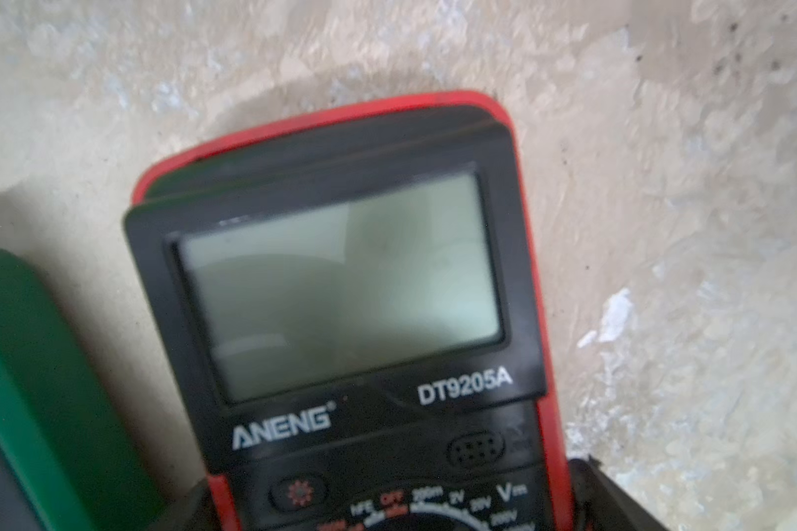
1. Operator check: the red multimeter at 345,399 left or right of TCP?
left
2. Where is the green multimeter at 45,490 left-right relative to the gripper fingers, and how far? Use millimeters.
86 mm to the left
